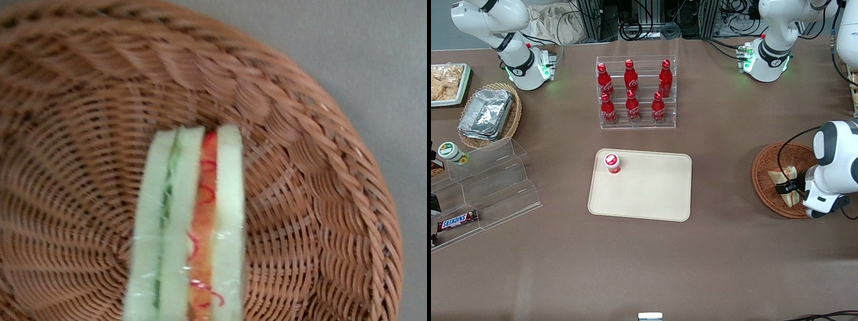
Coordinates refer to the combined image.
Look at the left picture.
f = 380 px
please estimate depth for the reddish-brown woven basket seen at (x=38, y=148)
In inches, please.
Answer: 9.4 in from the camera.
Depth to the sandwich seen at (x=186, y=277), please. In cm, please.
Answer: It's roughly 16.5 cm from the lens.
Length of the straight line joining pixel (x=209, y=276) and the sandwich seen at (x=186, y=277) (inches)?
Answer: ~0.4 in
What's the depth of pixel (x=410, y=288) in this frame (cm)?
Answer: I'd estimate 24.0 cm.
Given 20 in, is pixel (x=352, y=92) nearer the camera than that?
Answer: yes
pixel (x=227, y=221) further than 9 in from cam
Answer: no
